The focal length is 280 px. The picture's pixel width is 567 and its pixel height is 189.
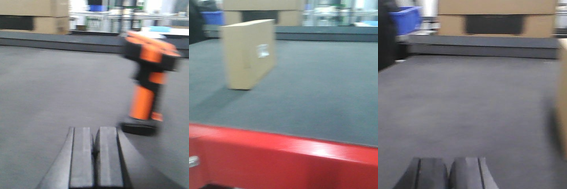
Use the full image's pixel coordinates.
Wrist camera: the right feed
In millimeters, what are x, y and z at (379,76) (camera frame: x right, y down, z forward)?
(-295, -57, 872)

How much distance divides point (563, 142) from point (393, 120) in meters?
0.32

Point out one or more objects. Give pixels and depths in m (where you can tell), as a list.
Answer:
- dark panel [494, 24]: 1.185 m
- blue bin [404, 19]

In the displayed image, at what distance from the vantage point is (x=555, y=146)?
0.48 meters

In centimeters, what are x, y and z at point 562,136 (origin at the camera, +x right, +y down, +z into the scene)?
(15.0, 7.2, 49.4)

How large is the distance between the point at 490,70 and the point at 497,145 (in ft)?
1.67

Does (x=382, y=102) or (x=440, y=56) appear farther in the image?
(x=440, y=56)

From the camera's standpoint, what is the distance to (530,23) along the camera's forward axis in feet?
3.87

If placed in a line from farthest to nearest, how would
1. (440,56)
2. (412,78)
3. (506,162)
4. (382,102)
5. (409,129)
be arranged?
1. (440,56)
2. (412,78)
3. (382,102)
4. (409,129)
5. (506,162)

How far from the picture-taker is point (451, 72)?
0.93 meters

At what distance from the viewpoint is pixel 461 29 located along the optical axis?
48.00 inches

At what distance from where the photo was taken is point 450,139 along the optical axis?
19.40 inches

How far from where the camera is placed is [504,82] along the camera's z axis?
0.82 meters

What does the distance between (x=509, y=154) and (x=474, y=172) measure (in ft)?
1.19

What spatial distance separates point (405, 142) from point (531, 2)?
876 mm

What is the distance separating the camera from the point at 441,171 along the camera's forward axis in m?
0.10

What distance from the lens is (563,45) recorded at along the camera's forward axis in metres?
0.60
